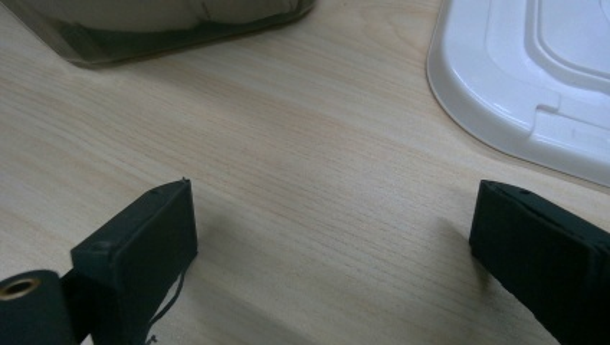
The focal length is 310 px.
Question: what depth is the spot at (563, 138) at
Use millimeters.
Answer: 107

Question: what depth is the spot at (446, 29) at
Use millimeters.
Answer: 132

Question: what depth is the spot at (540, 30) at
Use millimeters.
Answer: 131

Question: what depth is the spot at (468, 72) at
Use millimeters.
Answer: 118

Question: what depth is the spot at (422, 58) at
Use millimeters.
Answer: 140

